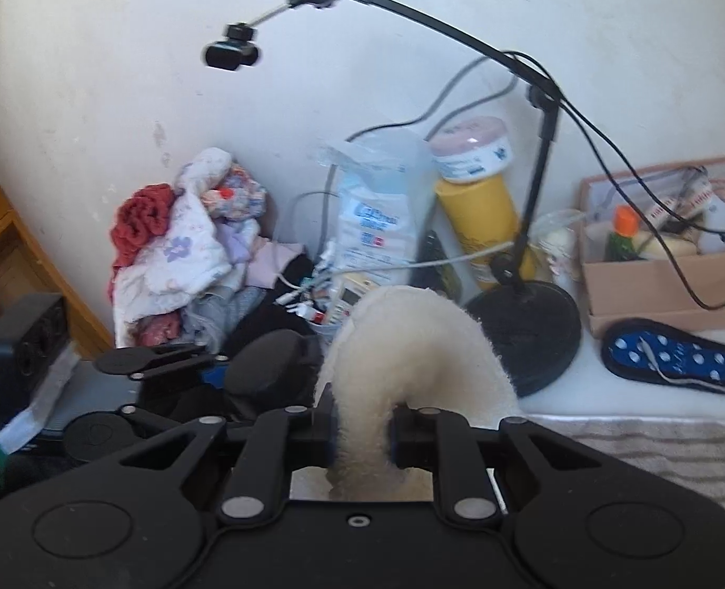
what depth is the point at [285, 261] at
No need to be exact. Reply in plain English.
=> I'd estimate 27 inches.
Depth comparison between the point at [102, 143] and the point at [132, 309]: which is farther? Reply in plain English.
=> It would be the point at [102, 143].
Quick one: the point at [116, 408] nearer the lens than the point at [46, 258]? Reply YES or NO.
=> YES
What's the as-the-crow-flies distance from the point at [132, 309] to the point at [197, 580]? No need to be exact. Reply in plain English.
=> Close to 26 inches.
